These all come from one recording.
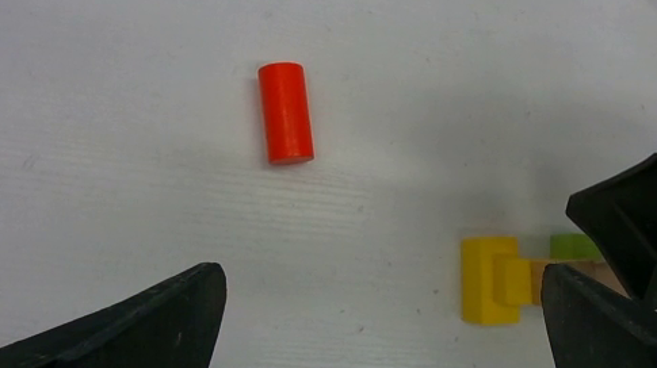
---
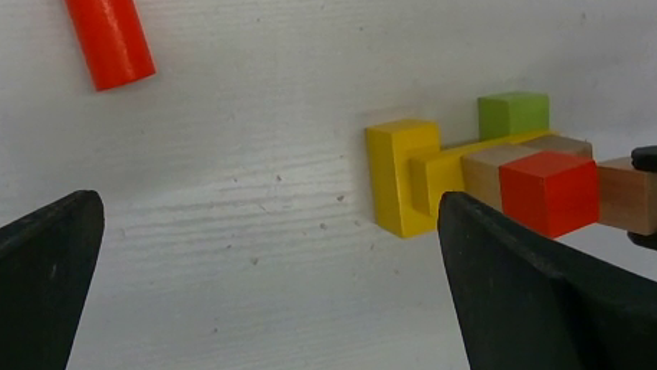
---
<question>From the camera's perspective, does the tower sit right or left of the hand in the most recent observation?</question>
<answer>right</answer>
